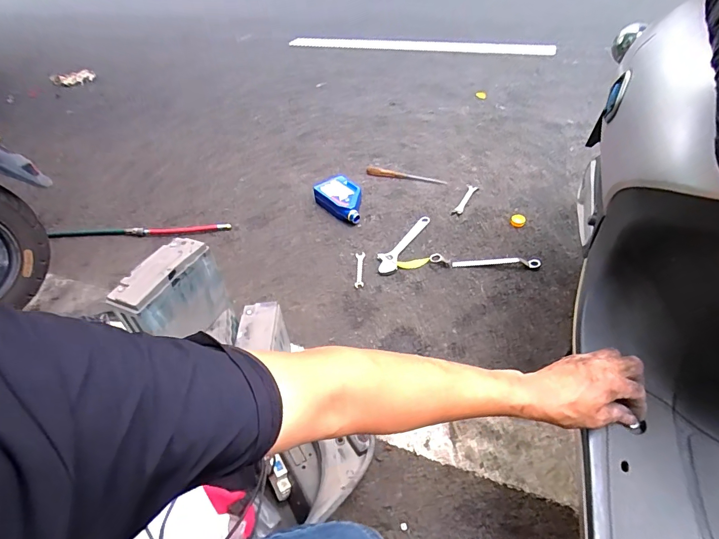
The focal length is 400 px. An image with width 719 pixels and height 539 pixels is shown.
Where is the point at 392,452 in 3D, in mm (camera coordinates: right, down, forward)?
(65, 358, 775)

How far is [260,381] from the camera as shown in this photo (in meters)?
0.279

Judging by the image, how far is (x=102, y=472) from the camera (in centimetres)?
18.9

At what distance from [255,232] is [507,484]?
0.976 metres

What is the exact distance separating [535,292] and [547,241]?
0.729ft

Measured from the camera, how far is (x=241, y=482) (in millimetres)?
693

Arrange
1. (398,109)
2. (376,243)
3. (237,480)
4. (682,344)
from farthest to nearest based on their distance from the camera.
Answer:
1. (398,109)
2. (376,243)
3. (237,480)
4. (682,344)

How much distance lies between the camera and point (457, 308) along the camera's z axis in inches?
40.44

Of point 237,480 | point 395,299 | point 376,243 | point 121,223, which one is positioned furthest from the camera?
point 121,223

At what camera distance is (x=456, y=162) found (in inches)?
60.46

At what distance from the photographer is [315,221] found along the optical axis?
132.8 centimetres

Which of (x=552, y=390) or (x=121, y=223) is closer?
(x=552, y=390)

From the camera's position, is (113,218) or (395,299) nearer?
(395,299)

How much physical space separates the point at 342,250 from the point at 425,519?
735 millimetres

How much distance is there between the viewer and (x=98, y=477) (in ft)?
0.615

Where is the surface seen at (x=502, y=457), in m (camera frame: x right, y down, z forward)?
(0.273, 0.359, 0.755)

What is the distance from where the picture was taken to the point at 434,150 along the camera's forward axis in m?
1.613

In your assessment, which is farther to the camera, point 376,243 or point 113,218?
point 113,218

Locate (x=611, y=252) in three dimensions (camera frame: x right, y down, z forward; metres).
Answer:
(0.347, -0.023, 0.546)

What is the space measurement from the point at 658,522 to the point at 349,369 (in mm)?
365

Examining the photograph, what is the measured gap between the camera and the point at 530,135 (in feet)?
5.400

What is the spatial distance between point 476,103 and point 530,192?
30.77 inches

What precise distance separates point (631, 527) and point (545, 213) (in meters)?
1.026
